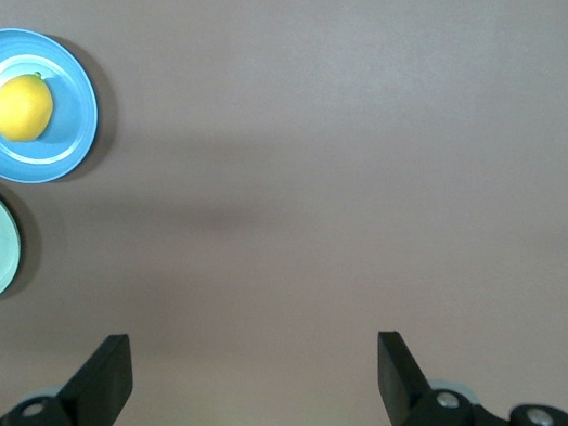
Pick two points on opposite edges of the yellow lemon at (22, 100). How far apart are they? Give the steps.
Actual span ~ 8.2 cm
Edges: (22, 75), (22, 141)
Span in pixels = 141 - 75 = 66 px
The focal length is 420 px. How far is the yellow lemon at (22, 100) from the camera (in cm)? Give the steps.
Distance from the camera = focal length * actual span / span in pixels = 420 * 8.2 / 66 = 52.2 cm
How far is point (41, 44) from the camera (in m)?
0.538
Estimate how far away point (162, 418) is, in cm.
66.5
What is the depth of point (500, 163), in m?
0.566
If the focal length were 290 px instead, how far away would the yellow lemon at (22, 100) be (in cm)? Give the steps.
Distance from the camera = focal length * actual span / span in pixels = 290 * 8.2 / 66 = 36.0 cm
